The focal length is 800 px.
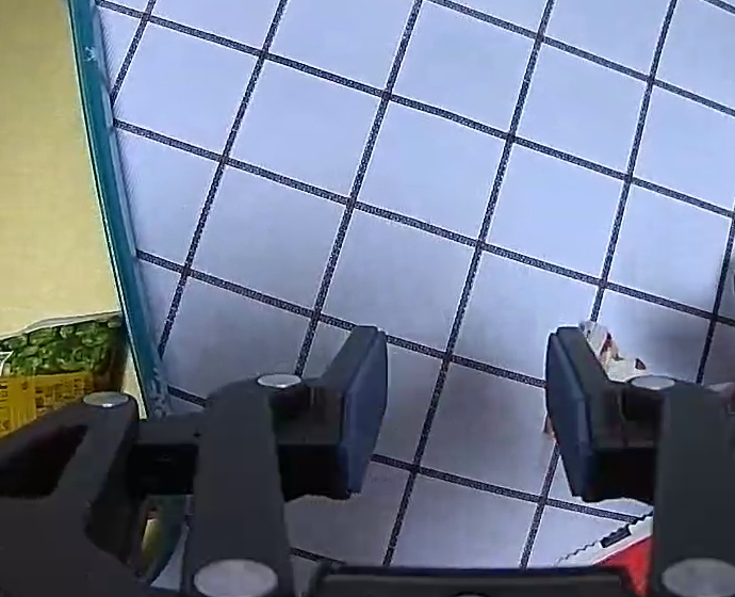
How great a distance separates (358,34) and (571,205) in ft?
0.283

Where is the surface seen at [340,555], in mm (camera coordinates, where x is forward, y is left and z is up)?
(235, 10, -79)

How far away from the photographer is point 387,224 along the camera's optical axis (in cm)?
24.0

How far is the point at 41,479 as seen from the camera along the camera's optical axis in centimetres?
9.0

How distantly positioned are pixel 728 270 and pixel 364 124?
129mm

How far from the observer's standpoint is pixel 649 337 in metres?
0.244

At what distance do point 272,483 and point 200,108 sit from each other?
7.01 inches

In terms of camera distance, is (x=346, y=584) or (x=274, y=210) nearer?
(x=346, y=584)

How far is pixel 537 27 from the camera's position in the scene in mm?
243

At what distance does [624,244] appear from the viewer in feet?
0.802

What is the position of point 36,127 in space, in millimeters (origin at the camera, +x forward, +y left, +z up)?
(233, 106, 50)

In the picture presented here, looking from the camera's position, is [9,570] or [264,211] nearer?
[9,570]

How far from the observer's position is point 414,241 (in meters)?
0.240

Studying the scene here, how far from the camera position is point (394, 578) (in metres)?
0.067

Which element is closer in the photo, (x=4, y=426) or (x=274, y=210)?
(x=4, y=426)

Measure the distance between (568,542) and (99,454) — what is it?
0.187 metres

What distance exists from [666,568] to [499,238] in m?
0.184

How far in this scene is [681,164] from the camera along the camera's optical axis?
247 millimetres

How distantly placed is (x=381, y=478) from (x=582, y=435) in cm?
13.7

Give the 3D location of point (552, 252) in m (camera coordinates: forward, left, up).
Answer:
(0.243, -0.057, 0.014)

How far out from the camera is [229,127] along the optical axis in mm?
238

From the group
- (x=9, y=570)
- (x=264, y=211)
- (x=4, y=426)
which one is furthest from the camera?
(x=264, y=211)

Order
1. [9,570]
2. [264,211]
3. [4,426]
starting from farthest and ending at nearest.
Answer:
1. [264,211]
2. [4,426]
3. [9,570]
